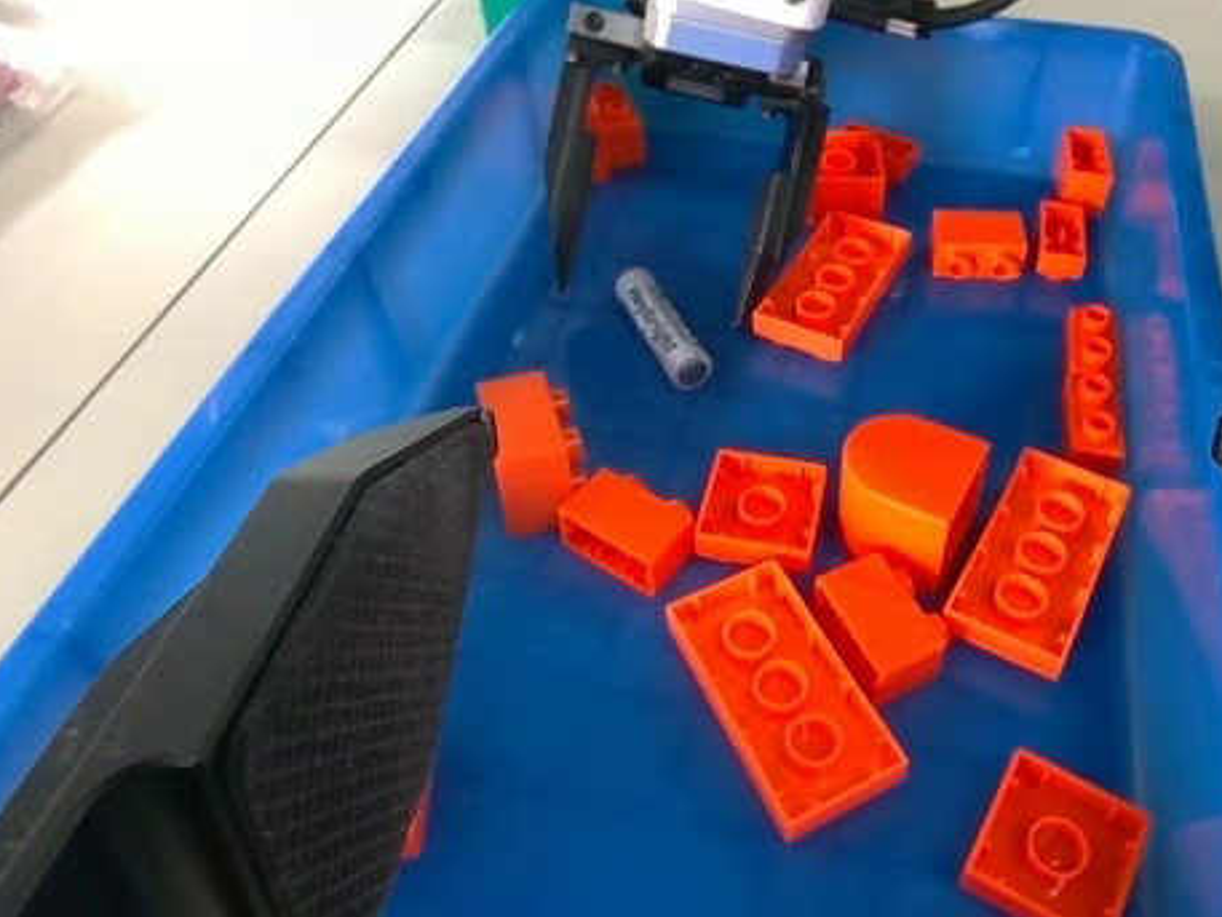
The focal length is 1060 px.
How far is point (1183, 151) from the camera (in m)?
0.315
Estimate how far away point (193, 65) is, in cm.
45.7
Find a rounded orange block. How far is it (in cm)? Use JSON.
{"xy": [913, 469], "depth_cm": 25.2}
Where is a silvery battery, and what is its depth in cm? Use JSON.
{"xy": [645, 306], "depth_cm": 31.4}
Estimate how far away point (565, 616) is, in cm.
25.3
